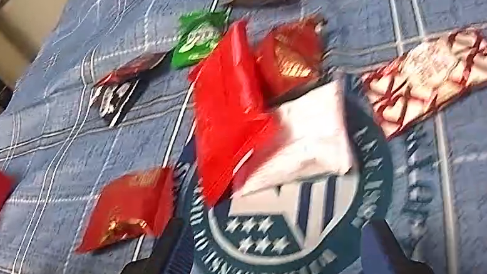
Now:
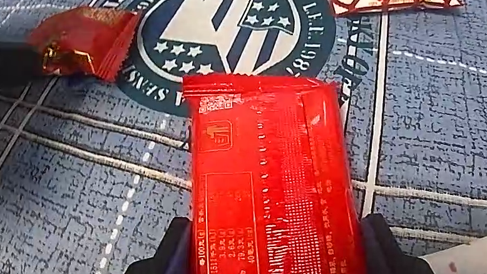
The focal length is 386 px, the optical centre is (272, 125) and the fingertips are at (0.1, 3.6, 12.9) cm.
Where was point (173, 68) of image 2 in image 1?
[249, 248]
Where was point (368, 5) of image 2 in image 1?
[416, 116]
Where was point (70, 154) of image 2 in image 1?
out of view
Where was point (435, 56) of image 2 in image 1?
out of view
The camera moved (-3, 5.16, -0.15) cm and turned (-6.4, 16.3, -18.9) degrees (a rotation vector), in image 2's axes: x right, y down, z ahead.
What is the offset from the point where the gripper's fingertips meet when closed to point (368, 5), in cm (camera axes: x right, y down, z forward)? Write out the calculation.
In image 1: (416, 116)
Lens distortion: too large to triangulate
Depth by eye ≈ 18.9 cm
Right of the camera ≈ 5.0 cm
Down from the camera ≈ -6.2 cm
From the fingertips = (right, down, depth) − fingertips = (5.0, -6.2, 18.9) − (0.1, 3.6, 12.9) = (4.9, -9.8, 6.0) cm
If I closed now, would that point be between the fingertips? no
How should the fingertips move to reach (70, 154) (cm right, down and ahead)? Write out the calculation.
In image 1: out of view, so can't triangulate
Depth by eye ≈ 14.7 cm
Right of the camera ≈ -8.6 cm
Down from the camera ≈ 1.2 cm
From the fingertips = (right, down, depth) − fingertips = (-8.6, 1.2, 14.7) − (0.1, 3.6, 12.9) = (-8.7, -2.4, 1.8) cm
If I closed now, would that point be between the fingertips? no
